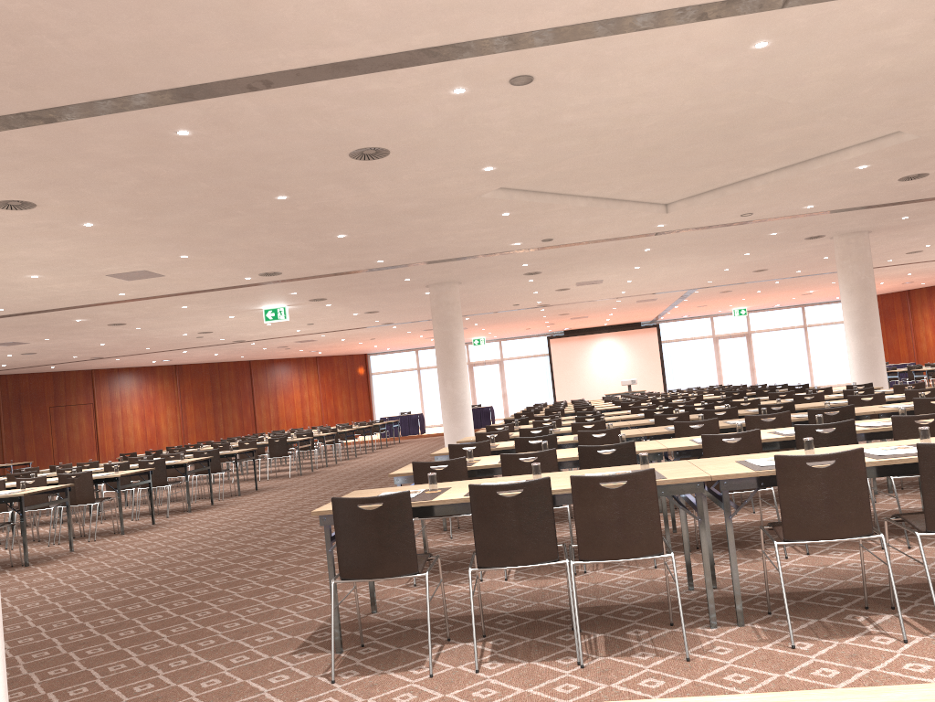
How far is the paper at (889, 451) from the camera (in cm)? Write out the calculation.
Endpoints: (864, 452), (916, 449)
Physical size ≈ 30.2 cm
Apparent size = √((916 - 864)² + (452 - 449)²) = 52 px
Focal length ≈ 810 px
Distance from the camera = focal length · physical size / apparent size = 810 · 30.2 / 52 = 470.4 cm
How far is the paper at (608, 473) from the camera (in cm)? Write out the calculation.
Endpoints: (584, 474), (632, 470)
Physical size ≈ 29.4 cm
Apparent size = √((632 - 584)² + (474 - 470)²) = 48 px
Distance from the camera = focal length · physical size / apparent size = 810 · 29.4 / 48 = 496.1 cm
